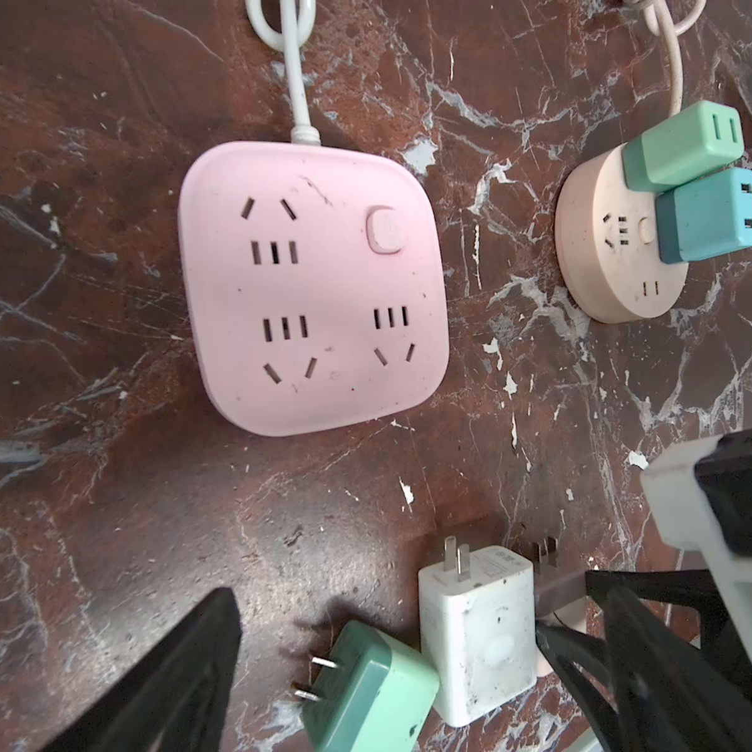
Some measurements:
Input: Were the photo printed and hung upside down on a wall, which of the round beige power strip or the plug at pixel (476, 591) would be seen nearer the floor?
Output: the round beige power strip
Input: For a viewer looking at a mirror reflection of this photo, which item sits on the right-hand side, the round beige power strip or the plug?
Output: the plug
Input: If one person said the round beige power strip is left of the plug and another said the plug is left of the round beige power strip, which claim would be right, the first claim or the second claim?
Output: the second claim
